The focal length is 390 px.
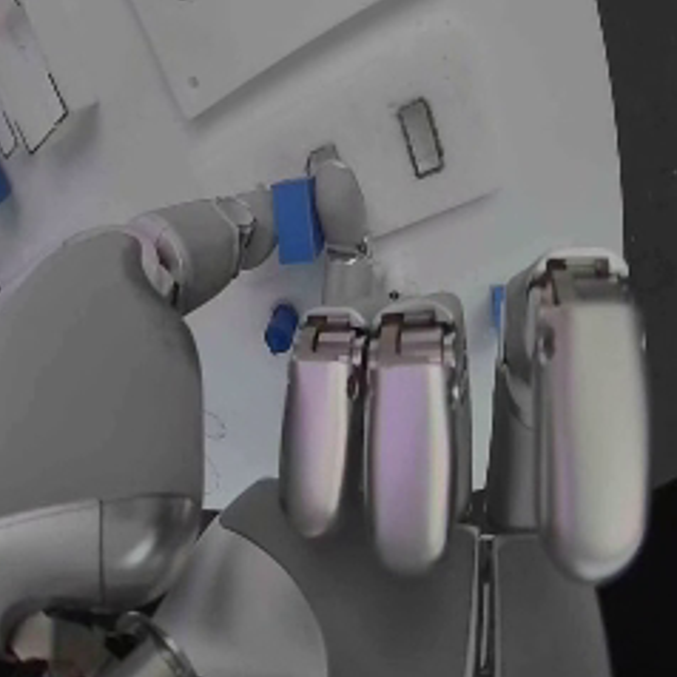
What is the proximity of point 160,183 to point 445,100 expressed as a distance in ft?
0.42

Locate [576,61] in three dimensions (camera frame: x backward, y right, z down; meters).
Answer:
(-0.113, 0.091, -0.076)

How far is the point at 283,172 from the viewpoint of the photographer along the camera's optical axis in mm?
143

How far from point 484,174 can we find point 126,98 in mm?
155

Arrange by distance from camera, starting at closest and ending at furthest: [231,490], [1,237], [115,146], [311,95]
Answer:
[311,95] < [115,146] < [1,237] < [231,490]

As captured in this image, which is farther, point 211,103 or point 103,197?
point 103,197

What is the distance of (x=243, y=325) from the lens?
0.20 meters

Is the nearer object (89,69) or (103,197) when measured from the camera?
(89,69)

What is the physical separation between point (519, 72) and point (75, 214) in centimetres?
22.4

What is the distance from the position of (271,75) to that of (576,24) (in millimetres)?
117

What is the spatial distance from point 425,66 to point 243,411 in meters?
0.18

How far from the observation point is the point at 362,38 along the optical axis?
0.12 metres

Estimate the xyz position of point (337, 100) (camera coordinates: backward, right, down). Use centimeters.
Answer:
(-12.6, 0.1, -6.7)

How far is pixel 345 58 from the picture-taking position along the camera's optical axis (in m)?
0.12

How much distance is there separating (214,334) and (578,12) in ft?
0.68

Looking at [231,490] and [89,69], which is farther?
[231,490]

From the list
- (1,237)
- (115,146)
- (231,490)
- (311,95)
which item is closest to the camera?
(311,95)

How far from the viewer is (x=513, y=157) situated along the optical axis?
135mm

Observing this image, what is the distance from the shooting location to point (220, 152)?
0.470 ft

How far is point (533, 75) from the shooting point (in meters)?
0.12

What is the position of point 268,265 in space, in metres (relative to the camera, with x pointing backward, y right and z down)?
(-0.175, -0.032, -0.027)

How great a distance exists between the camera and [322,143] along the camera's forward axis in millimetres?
135

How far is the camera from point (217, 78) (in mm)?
125
